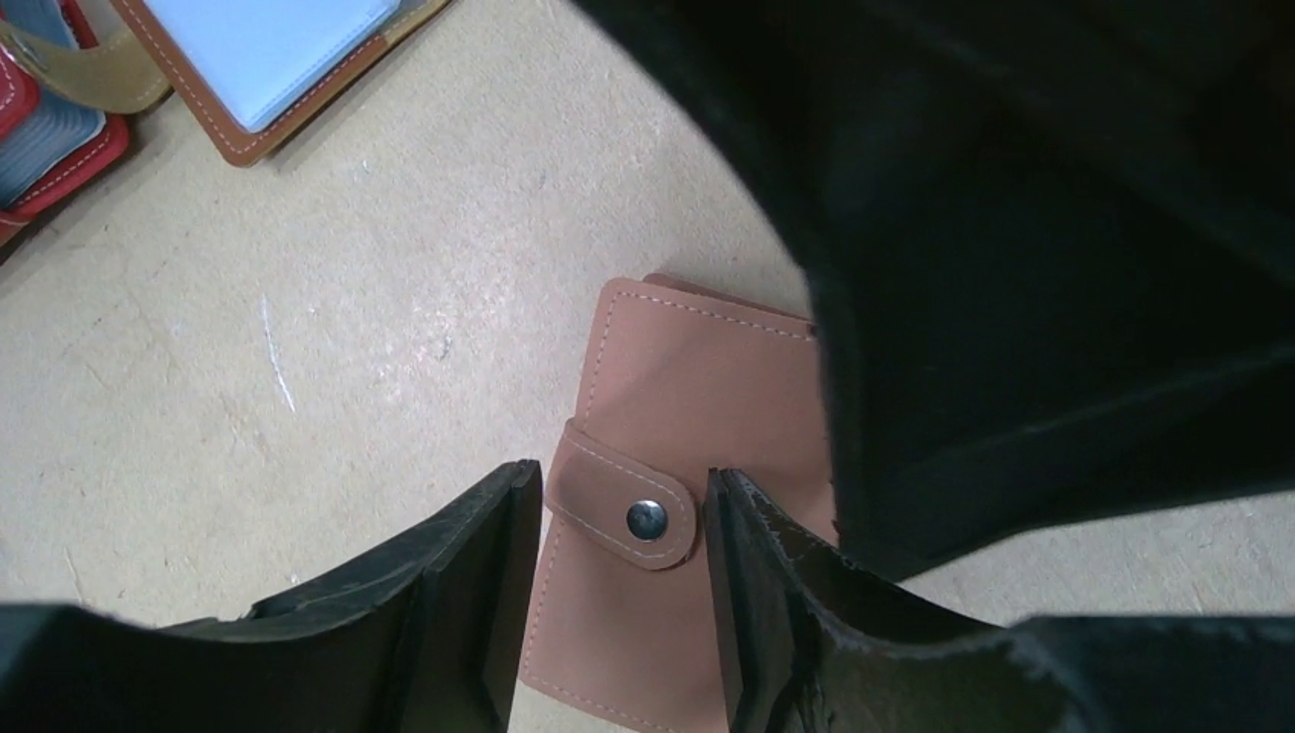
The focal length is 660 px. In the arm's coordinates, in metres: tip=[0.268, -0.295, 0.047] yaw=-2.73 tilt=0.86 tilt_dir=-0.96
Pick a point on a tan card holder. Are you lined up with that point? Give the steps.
Tan card holder: pixel (698, 400)
Where the gripper would land if it went straight down: (625, 478)
Gap right in the picture: about 0.017 m
Gap up in the picture: about 0.018 m
Picture right, in the arm's axes = (cos(yaw), sin(yaw)) = (cos(-2.73), sin(-2.73)) = (-0.916, -0.400)
Picture up, in the arm's axes = (-sin(yaw), cos(yaw)) = (0.400, -0.916)
Move = gap right * picture right + gap up * picture up = 0.017 * (-0.916, -0.400) + 0.018 * (0.400, -0.916) = (-0.008, -0.023) m
New position = tip + move = (0.268, -0.295) + (-0.008, -0.023) = (0.260, -0.318) m
Length of the move = sqrt((-0.008)^2 + (-0.023)^2) = 0.024 m
Lined up (within 0.02 m)? 0.024 >= 0.02, so no
